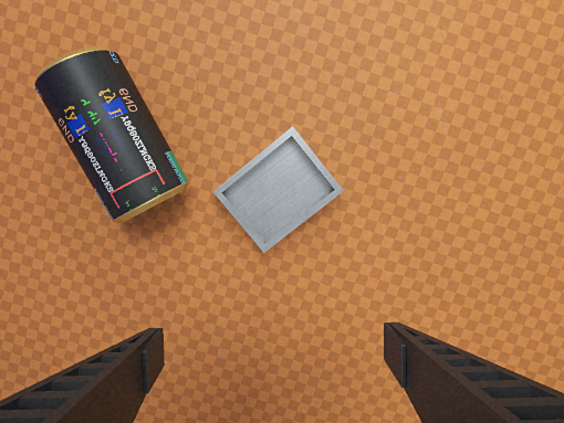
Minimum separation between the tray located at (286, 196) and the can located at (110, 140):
21mm
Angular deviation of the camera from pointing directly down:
10 degrees
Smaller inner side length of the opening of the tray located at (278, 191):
57mm
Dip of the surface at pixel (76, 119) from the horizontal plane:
11 degrees
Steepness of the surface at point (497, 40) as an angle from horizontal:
0 degrees
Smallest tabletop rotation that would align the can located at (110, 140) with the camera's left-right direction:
63 degrees
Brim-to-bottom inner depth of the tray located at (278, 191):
13mm
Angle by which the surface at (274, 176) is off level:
0 degrees
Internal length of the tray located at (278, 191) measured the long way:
75mm
